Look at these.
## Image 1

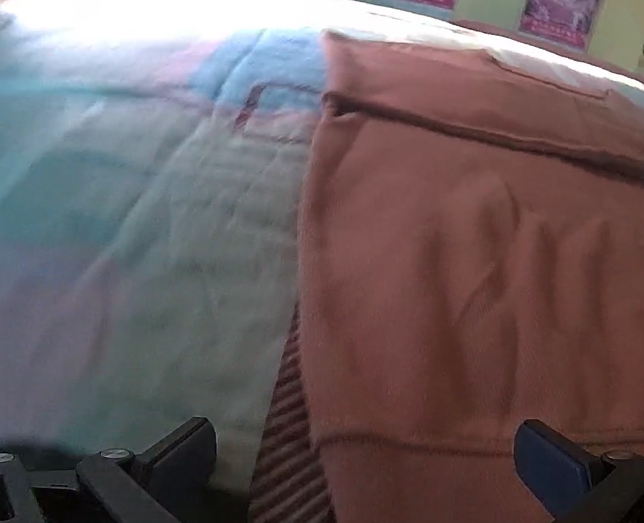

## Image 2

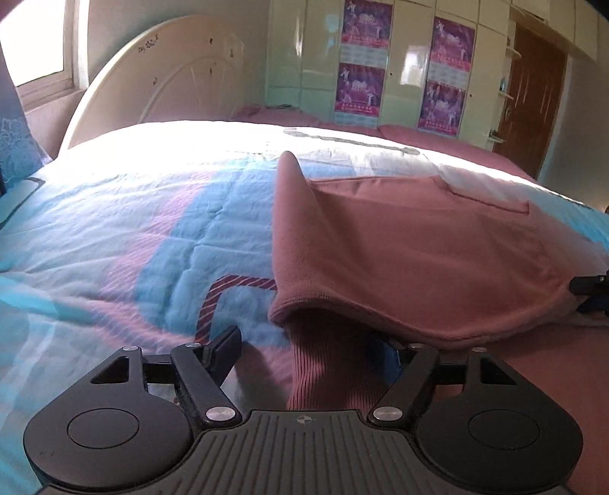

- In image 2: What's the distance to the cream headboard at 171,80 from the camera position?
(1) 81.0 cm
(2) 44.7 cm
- 1
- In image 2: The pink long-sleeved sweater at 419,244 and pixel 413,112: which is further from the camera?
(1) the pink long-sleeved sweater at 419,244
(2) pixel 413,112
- 2
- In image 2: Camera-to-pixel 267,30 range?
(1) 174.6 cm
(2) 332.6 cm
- 1
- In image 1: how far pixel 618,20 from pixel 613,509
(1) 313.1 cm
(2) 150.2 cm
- 1
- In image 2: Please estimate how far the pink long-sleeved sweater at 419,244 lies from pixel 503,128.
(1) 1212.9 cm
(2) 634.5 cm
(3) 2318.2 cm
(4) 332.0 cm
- 4
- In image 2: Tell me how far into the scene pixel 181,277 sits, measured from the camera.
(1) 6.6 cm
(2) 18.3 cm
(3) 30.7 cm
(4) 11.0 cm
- 2
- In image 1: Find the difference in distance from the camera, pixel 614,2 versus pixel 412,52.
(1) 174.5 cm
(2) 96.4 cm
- 1
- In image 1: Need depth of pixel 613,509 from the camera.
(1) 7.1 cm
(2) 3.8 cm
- 1
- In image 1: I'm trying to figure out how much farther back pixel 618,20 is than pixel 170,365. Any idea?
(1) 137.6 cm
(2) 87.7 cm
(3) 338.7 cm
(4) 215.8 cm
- 4
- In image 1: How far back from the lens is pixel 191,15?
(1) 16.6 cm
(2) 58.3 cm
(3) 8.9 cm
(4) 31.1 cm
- 2
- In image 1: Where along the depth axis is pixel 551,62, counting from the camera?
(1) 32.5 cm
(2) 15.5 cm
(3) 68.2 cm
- 3
